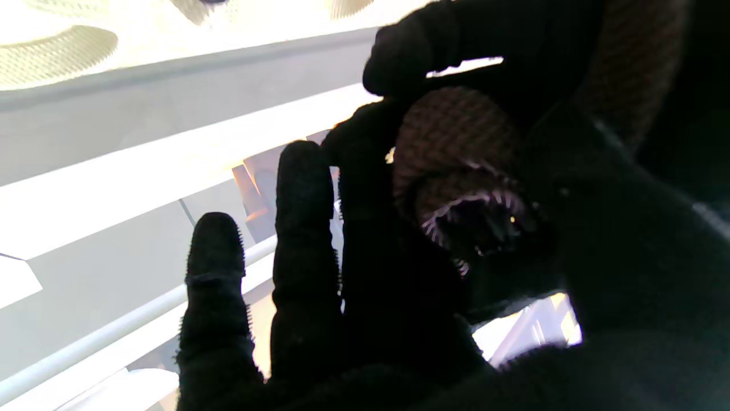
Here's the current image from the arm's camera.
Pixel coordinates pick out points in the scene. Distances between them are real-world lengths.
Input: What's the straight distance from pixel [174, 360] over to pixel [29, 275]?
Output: 152 mm
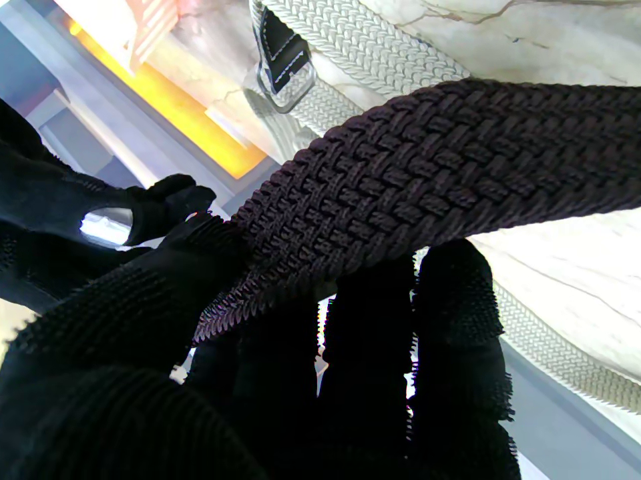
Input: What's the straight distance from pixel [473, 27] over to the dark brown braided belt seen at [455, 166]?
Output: 110 mm
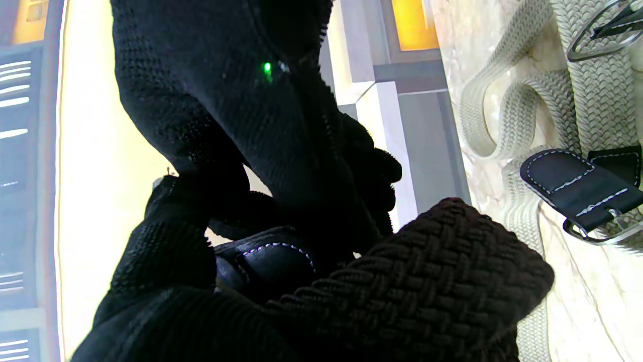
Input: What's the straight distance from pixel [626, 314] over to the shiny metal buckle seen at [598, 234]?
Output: 101 mm
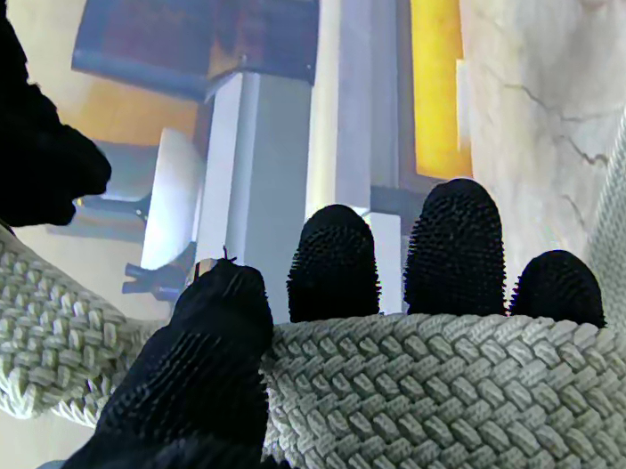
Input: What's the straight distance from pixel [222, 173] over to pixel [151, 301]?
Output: 143 mm
